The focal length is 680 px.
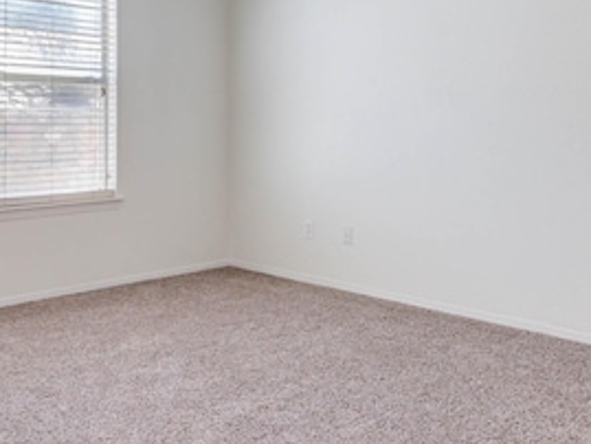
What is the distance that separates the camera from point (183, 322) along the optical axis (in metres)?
3.69

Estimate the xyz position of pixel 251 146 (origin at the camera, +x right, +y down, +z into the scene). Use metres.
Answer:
(-0.33, -0.56, 4.95)

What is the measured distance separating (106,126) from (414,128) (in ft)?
6.33

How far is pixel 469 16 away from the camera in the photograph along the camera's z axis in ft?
12.6

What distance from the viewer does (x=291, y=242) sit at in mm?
4819

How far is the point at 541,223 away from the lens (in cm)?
373

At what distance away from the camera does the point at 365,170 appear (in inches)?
172

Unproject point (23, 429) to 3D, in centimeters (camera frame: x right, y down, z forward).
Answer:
(-95, 71, 235)

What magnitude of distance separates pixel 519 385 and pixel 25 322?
238 cm

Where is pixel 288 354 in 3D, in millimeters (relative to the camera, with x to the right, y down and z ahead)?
(-49, 594, 3262)

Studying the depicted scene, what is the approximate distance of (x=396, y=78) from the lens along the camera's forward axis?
13.7ft

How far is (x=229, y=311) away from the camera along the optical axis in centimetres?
395

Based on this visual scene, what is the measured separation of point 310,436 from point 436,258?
1.92m

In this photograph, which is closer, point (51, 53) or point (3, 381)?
point (3, 381)

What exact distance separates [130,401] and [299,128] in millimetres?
2495

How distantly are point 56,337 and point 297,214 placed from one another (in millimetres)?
1961

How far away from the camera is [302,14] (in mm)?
4534

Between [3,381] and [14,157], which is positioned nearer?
[3,381]

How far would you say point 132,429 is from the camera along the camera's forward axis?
2401mm

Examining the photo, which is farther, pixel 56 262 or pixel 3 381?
pixel 56 262

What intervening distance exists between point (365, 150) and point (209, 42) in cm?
144
